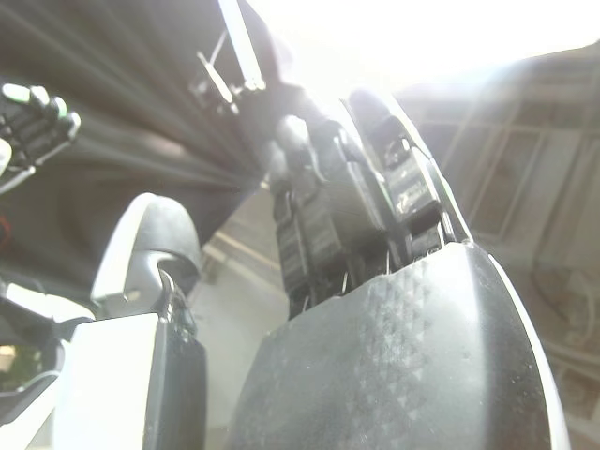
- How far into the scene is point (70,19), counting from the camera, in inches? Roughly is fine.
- 24in
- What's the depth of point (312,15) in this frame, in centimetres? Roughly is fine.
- 58cm
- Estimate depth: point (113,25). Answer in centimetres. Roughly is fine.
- 64cm
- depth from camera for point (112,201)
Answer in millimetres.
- 715mm
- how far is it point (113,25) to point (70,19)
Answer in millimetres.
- 79mm
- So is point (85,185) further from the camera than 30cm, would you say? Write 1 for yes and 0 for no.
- 1
